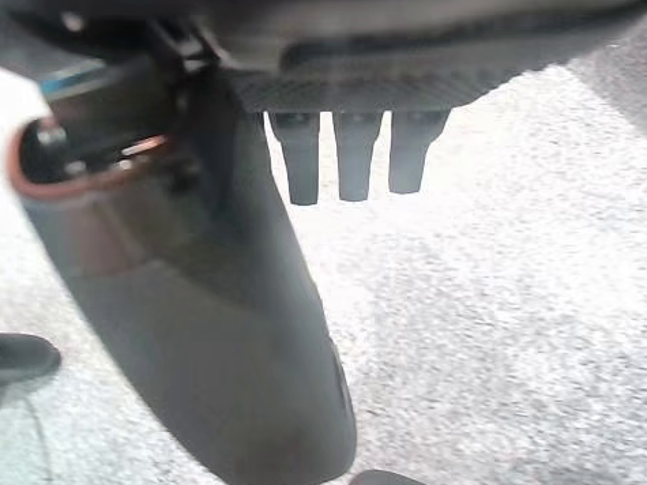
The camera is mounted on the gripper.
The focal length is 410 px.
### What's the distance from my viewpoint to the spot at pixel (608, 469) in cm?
Approximately 37.7 centimeters.

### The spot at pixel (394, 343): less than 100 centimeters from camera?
yes

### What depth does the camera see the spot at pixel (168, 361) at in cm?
About 6.9 centimeters from the camera.

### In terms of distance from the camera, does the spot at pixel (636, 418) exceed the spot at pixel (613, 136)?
no

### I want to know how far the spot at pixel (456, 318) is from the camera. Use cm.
Roughly 43.5 centimeters.

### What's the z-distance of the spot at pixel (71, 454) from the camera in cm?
48.1 centimeters from the camera.

